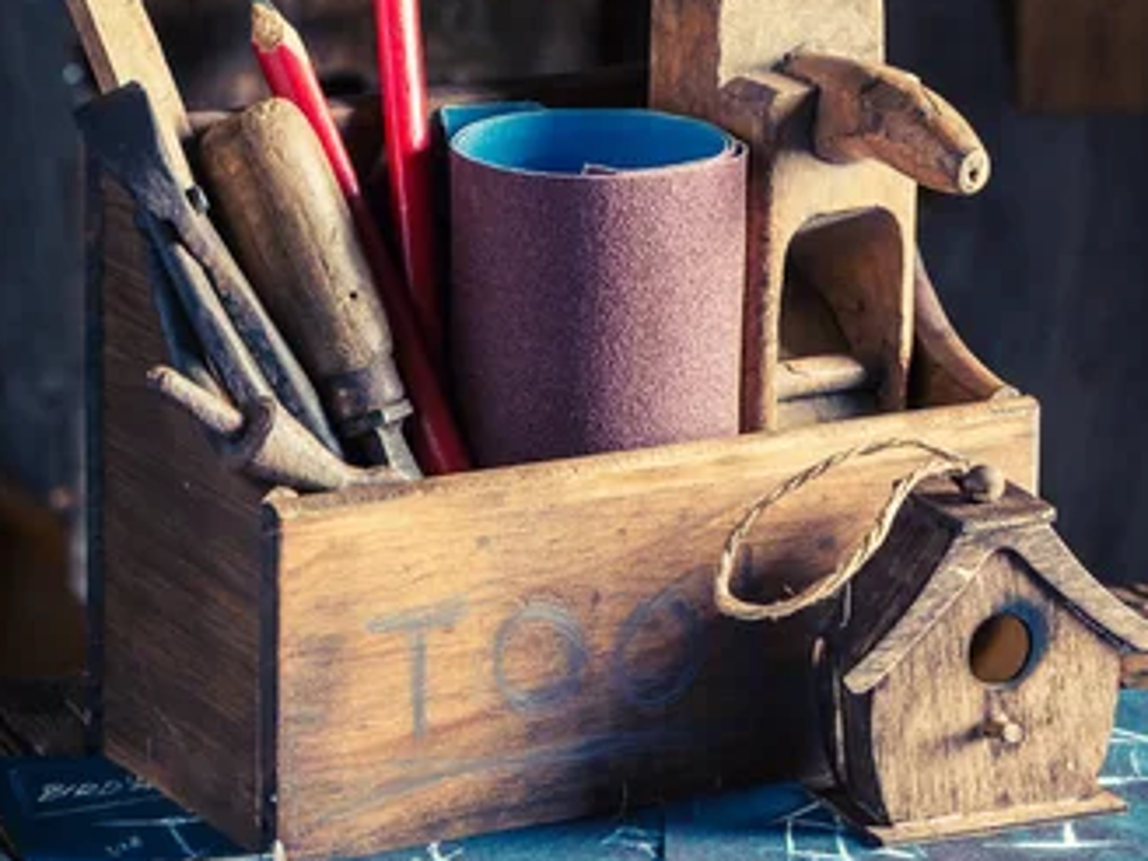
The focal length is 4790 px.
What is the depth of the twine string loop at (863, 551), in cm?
96.3
